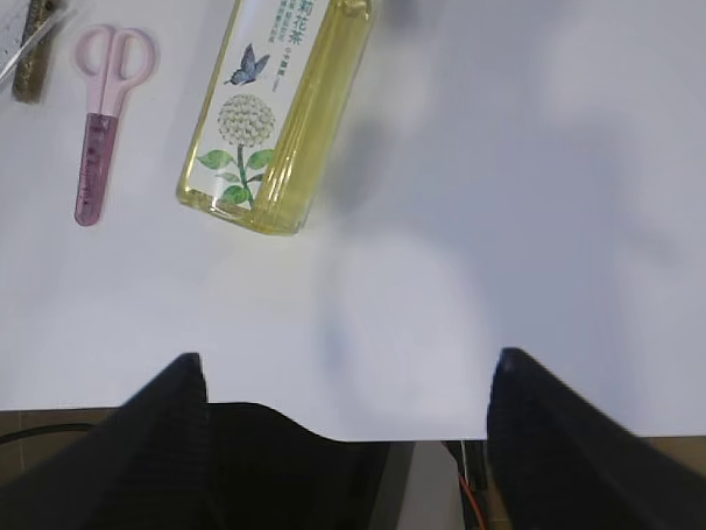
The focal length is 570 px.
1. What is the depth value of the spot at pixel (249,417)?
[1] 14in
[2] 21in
1
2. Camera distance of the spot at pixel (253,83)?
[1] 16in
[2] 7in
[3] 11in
3
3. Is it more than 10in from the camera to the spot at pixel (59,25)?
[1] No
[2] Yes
2
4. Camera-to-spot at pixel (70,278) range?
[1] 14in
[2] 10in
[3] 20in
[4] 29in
1
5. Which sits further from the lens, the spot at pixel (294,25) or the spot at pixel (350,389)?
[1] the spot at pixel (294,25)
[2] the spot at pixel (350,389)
2
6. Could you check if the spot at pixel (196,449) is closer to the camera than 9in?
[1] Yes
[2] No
1
